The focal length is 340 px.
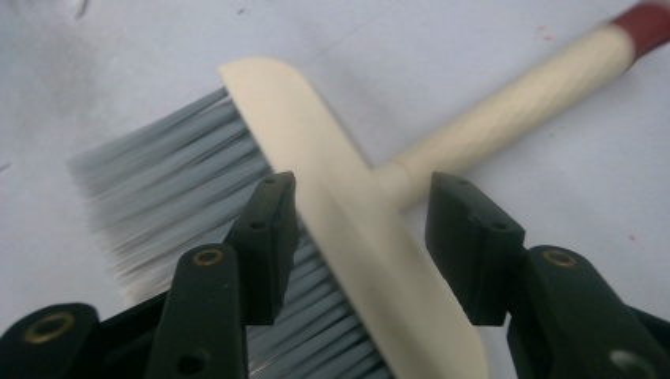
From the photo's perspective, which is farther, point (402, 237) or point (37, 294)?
point (37, 294)

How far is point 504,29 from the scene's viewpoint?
17.4cm

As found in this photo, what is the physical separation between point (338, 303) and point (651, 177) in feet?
0.481

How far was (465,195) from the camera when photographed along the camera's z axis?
8.6 cm

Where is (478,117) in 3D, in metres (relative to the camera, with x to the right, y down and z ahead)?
(0.061, -0.030, 0.145)

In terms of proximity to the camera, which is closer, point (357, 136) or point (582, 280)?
point (582, 280)

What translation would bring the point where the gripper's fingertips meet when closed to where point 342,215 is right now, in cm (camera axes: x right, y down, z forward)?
(-0.7, 0.1, -0.8)

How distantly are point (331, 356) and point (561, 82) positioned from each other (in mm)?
143

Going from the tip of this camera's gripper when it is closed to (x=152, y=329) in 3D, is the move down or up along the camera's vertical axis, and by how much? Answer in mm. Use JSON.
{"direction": "down", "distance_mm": 20}

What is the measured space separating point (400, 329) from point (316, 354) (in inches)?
1.42

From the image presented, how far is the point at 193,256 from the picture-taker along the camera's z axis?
0.220ft

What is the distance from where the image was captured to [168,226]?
0.137m

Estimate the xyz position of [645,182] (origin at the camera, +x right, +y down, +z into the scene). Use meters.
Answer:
(0.135, -0.003, 0.148)

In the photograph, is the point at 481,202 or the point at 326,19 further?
the point at 326,19

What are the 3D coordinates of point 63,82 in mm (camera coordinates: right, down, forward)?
(-136, -54, 172)

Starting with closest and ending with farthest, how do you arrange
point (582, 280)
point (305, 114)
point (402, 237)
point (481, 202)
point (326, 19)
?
point (582, 280) → point (481, 202) → point (402, 237) → point (305, 114) → point (326, 19)

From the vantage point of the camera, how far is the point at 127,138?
6.12 inches

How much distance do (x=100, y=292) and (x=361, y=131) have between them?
0.130 meters

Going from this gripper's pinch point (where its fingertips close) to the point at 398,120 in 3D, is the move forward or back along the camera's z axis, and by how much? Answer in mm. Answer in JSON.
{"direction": "forward", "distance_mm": 47}

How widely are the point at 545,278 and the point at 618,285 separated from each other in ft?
0.351

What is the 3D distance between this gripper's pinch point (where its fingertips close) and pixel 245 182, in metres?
0.047

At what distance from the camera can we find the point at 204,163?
14.0cm

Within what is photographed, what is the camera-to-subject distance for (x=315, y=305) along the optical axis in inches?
4.70

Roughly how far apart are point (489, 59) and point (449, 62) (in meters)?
0.020

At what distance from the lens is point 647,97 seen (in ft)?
0.525

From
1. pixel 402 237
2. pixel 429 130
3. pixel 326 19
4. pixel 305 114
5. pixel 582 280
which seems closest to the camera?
pixel 582 280

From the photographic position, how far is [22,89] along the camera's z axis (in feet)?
0.562
